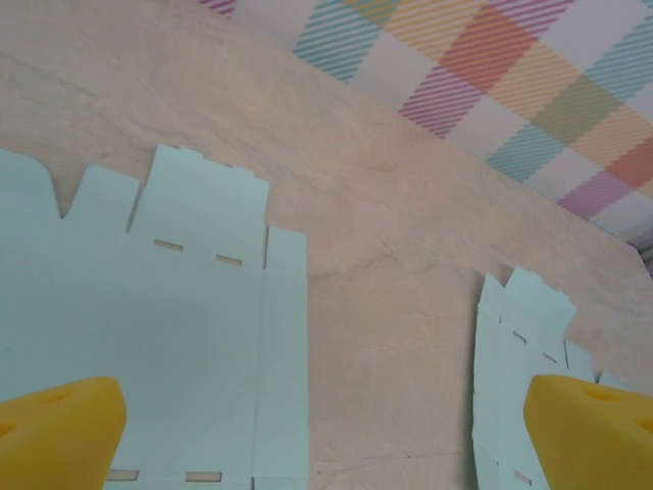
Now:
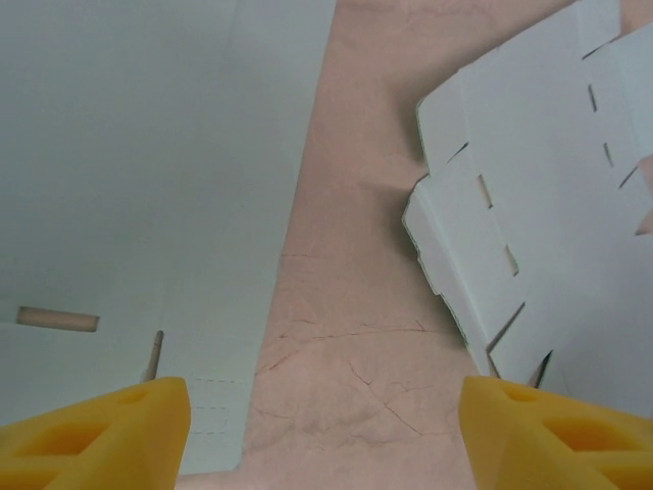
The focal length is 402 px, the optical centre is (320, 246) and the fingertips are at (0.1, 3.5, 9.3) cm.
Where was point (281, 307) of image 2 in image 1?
[314, 453]
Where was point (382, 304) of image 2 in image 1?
[376, 443]
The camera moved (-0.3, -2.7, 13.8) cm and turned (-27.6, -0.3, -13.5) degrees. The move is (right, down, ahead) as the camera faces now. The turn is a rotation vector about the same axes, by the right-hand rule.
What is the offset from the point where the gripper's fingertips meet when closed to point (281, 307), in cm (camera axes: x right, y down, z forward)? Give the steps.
Match in image 1: (314, 453)
Lens distortion: small
Without the rotation = (314, 453) rotated by (27.6, 0.3, 13.5) degrees = (295, 239)
Disparity in y = 239 - 307 = -68 px
Pixels from centre = 239 - 246 = -7 px
Depth = (focal length · move down - pixels from centre · move ahead) / disparity = (402 · (-2.7) - (-7) · 13.8) / (-68) = (-1085.4 - (-96.6)) / (-68) = -988.8 / (-68) = 14.5 cm
Right of the camera = (x - centre x) · depth / focal length = (281 - 320) · 14.5 / 402 = -1.4 cm
Down from the camera = (y - centre y) · depth / focal length = (307 - 246) · 14.5 / 402 = 2.2 cm
Offset = (right, down, depth) - fingertips = (-1.4, 2.2, 14.5) - (0.1, 3.5, 9.3) = (-1.5, -1.3, 5.2) cm
Between the fingers? no
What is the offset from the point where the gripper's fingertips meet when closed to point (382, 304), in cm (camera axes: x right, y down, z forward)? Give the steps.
Match in image 1: (376, 443)
Lens distortion: small
Without the rotation = (376, 443) rotated by (27.6, 0.3, 13.5) degrees = (351, 244)
Disparity in y = 244 - 304 = -60 px
Pixels from centre = 244 - 246 = -2 px
Depth = (focal length · move down - pixels from centre · move ahead) / disparity = (402 · (-2.7) - (-2) · 13.8) / (-60) = (-1085.4 - (-27.6)) / (-60) = -1057.8 / (-60) = 17.6 cm
Right of the camera = (x - centre x) · depth / focal length = (382 - 320) · 17.6 / 402 = 2.7 cm
Down from the camera = (y - centre y) · depth / focal length = (304 - 246) · 17.6 / 402 = 2.5 cm
Offset = (right, down, depth) - fingertips = (2.7, 2.5, 17.6) - (0.1, 3.5, 9.3) = (2.6, -1.0, 8.3) cm
Between the fingers? no
